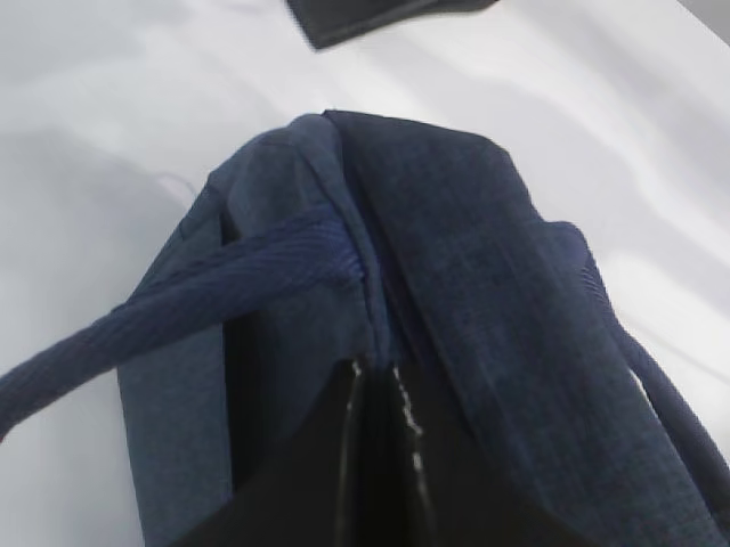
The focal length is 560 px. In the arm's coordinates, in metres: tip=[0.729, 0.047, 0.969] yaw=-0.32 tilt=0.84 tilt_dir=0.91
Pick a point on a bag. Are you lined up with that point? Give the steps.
Bag: pixel (343, 399)
Going straight down, the gripper lands at: (237, 457)
Offset right in the picture ≈ -0.011 m (as if seen from straight overhead; perspective puts the point's pixel right of the landing spot)
Offset up in the picture ≈ -0.002 m
Picture right, in the arm's axes = (cos(yaw), sin(yaw)) = (cos(-0.32), sin(-0.32)) = (0.949, -0.315)
Picture up, in the arm's axes = (-sin(yaw), cos(yaw)) = (0.315, 0.949)
Move = offset right × picture right + offset up × picture up = -0.011 × (0.949, -0.315) + (-0.002) × (0.315, 0.949) = (-0.011, 0.002) m
Target = tip + move = (0.729, 0.047) + (-0.011, 0.002) = (0.718, 0.049) m
Distance to move = √((-0.011)² + 0.002²) = 0.011 m
Lined up (within 0.02 m)? 0.011 < 0.02, so yes
